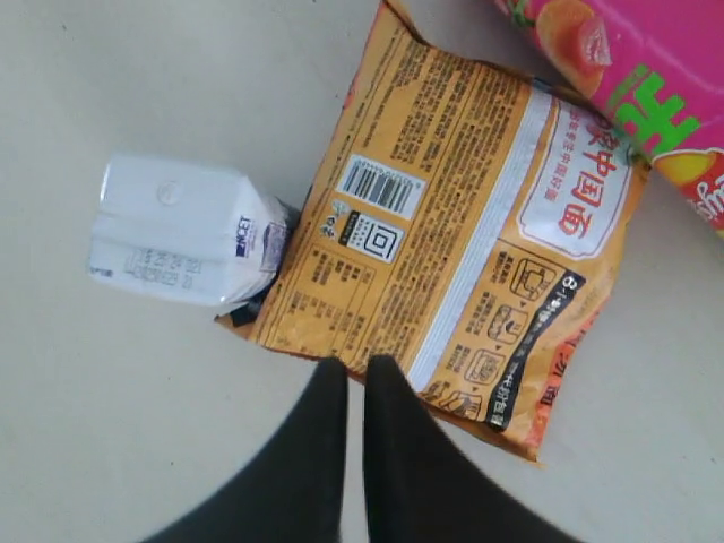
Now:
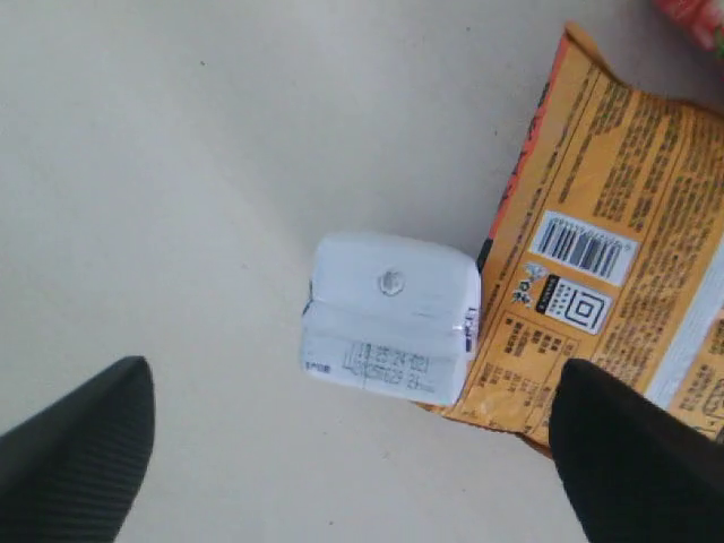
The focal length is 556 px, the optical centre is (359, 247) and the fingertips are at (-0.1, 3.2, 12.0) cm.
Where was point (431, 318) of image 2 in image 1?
[204, 224]
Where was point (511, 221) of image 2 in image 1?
[327, 166]
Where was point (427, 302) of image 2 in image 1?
[200, 210]
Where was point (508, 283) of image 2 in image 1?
[317, 219]
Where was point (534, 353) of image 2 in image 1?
[337, 281]
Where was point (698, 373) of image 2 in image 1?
[481, 300]
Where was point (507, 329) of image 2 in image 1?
[314, 260]
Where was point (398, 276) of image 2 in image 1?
[175, 187]
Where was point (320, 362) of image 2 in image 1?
[104, 267]
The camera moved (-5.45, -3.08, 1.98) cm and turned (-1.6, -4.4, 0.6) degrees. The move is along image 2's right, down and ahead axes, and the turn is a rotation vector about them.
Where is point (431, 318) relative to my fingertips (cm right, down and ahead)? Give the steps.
In image 1: (204, 224)
Lens distortion: small
Corrected for the turn = (204, 224) rotated by (1.6, 4.4, -0.6) degrees = (249, 210)
Parallax in x = 249 - 431 = -182 px
Pixels from centre = 249 - 359 = -110 px
Depth = (focal length · move right - pixels from centre · move ahead) / parallax = (556 · (-5.45) - (-110) · 1.98) / (-182) = (-3030.2 - (-217.8)) / (-182) = -2812.4 / (-182) = 15.5 cm
Right of the camera = (x - centre x) · depth / focal length = (431 - 359) · 15.5 / 556 = 2.0 cm
Down from the camera = (y - centre y) · depth / focal length = (318 - 247) · 15.5 / 556 = 2.0 cm
Offset = (right, down, depth) - fingertips = (2.0, 2.0, 15.5) - (-0.1, 3.2, 12.0) = (2.1, -1.2, 3.5) cm
Would closing now pinch that exact spot? no
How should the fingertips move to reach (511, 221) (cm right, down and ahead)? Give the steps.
In image 1: (327, 166)
Lens distortion: small
Corrected for the turn = (327, 166) rotated by (1.6, 4.4, -0.6) degrees = (369, 150)
Parallax in x = 369 - 511 = -142 px
Pixels from centre = 369 - 359 = 10 px
Depth = (focal length · move right - pixels from centre · move ahead) / parallax = (556 · (-5.45) - 10 · 1.98) / (-142) = (-3030.2 - 19.8) / (-142) = -3050 / (-142) = 21.5 cm
Right of the camera = (x - centre x) · depth / focal length = (511 - 359) · 21.5 / 556 = 5.9 cm
Down from the camera = (y - centre y) · depth / focal length = (221 - 247) · 21.5 / 556 = -1.0 cm
Offset = (right, down, depth) - fingertips = (5.9, -1.0, 21.5) - (-0.1, 3.2, 12.0) = (6.0, -4.2, 9.5) cm
Would closing now pinch that exact spot? no
